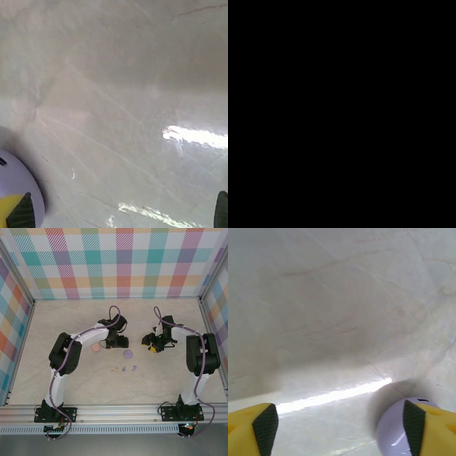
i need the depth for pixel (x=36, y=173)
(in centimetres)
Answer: 17.2
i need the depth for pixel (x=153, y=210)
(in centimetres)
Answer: 12.6
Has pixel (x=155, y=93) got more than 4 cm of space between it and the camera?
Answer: yes
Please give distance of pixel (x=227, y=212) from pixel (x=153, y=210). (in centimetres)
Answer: 4.5
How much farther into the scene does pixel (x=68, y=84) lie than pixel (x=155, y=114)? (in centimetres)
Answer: 2.1
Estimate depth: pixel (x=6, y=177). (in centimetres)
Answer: 16.5
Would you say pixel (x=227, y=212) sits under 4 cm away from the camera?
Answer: no
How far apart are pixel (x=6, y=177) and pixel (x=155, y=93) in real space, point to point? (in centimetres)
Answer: 9.7
